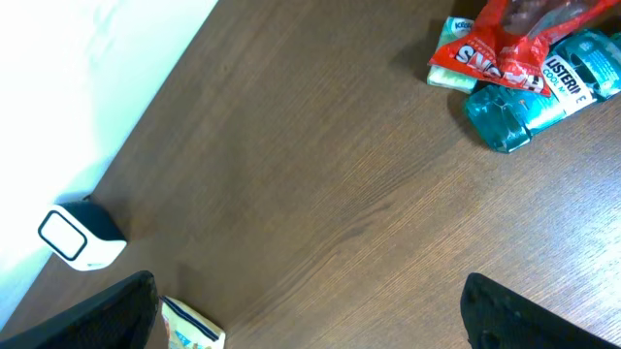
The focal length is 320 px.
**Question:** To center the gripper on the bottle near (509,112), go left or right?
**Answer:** right

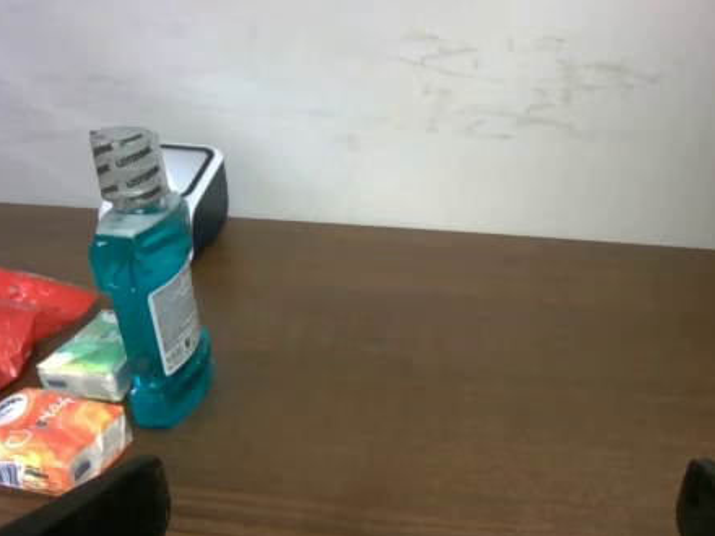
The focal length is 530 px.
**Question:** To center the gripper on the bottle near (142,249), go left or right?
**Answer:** left

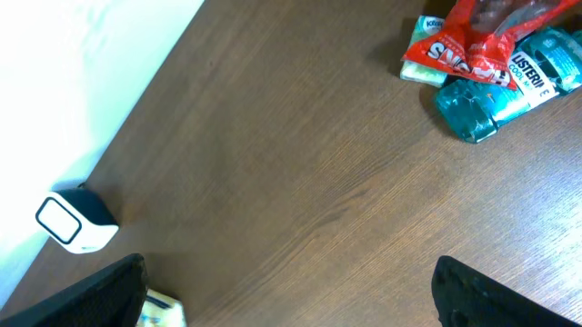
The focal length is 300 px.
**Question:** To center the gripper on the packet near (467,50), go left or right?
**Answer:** right

